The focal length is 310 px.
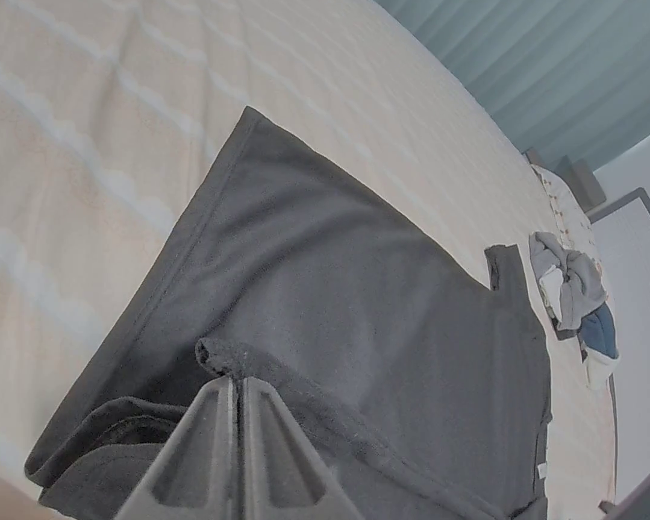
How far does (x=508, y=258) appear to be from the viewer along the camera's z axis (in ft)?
1.702

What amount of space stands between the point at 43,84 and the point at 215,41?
189 millimetres

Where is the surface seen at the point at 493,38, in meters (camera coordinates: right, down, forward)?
(0.839, -0.961, 1.208)

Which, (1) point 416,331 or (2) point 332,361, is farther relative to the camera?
(1) point 416,331

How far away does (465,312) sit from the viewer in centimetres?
35.3

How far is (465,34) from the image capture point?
1219 mm

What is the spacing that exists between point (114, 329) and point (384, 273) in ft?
0.694

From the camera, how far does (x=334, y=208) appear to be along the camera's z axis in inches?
10.32

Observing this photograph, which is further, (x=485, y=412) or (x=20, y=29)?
(x=485, y=412)

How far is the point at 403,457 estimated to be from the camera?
21.6 centimetres

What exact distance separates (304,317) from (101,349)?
12.1 centimetres

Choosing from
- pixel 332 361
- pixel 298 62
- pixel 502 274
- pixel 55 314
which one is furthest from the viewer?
pixel 502 274

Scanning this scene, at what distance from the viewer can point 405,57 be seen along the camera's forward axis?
0.725 m

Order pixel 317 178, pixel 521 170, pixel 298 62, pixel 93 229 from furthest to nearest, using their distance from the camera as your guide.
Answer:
pixel 521 170 → pixel 298 62 → pixel 317 178 → pixel 93 229

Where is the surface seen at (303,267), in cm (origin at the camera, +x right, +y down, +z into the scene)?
(-1.5, 0.5, 21.6)

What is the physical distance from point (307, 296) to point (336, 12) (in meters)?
0.651

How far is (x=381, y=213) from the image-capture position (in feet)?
1.006

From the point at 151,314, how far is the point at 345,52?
505 mm

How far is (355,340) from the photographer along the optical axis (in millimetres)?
224

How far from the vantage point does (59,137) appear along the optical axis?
0.434 feet

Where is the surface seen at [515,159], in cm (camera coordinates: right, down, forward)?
(76.9, -36.5, 115.5)

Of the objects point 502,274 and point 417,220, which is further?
point 502,274

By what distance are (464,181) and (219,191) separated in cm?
48.3
